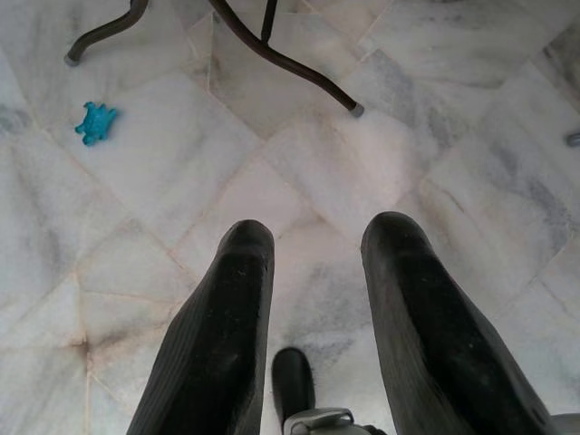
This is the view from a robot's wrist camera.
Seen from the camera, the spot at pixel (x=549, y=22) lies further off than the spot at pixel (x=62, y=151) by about fifteen centimetres.
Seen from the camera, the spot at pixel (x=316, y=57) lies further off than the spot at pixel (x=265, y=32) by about sixteen centimetres.
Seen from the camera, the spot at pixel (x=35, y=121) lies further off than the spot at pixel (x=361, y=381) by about ten centimetres.
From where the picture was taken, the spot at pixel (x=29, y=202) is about seventy centimetres away.
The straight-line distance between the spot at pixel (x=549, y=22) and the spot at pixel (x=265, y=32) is seventy-two centimetres.
